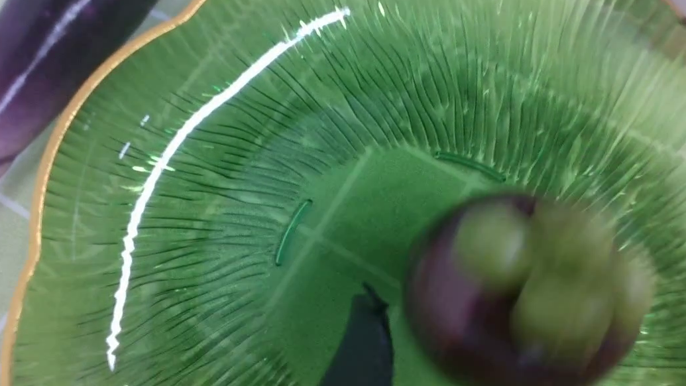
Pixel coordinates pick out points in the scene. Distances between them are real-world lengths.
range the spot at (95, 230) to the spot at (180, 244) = 31 millimeters
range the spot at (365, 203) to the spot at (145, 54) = 98 millimeters
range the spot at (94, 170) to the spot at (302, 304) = 88 millimeters
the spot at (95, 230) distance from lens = 209 millimeters
